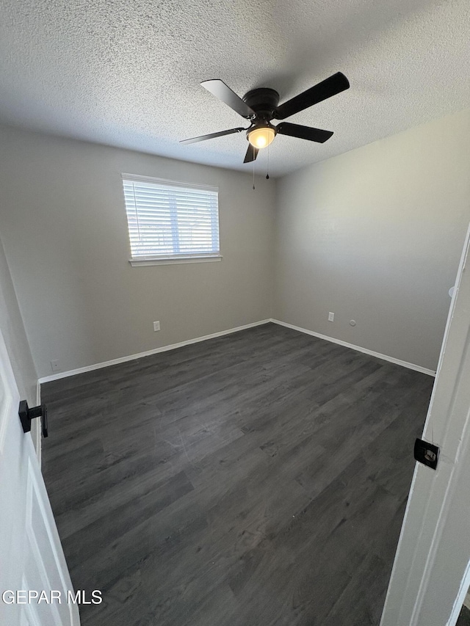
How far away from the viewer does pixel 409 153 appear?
2457mm

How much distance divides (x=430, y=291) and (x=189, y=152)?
305 centimetres

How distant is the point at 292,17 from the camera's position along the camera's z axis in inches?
46.7

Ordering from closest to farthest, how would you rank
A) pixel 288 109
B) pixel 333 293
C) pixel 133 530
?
pixel 133 530 < pixel 288 109 < pixel 333 293

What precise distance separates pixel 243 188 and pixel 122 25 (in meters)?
2.59

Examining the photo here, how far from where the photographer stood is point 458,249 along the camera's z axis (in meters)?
2.32

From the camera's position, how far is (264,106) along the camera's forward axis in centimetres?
174

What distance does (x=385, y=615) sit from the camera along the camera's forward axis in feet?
2.46

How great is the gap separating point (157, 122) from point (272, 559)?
309cm

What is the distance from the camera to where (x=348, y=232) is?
313 cm

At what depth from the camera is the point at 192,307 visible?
3498mm

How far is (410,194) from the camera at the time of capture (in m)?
2.52

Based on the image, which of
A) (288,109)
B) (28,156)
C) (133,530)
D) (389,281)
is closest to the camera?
(133,530)

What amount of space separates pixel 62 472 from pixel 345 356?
2.99m

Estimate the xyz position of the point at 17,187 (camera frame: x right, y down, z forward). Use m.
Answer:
(-2.00, -1.16, 2.21)

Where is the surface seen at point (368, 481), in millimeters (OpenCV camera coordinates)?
(814, 1027, 1466)

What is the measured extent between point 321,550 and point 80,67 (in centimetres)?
294

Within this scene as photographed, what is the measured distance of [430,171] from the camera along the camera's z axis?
236cm

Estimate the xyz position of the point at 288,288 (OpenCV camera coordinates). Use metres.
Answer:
(0.91, -0.43, 4.10)

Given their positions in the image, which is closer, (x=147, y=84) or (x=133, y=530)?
(x=133, y=530)

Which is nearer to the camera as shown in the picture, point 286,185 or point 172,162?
point 172,162

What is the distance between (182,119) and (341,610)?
3177 millimetres

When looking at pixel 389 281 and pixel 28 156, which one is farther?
pixel 389 281
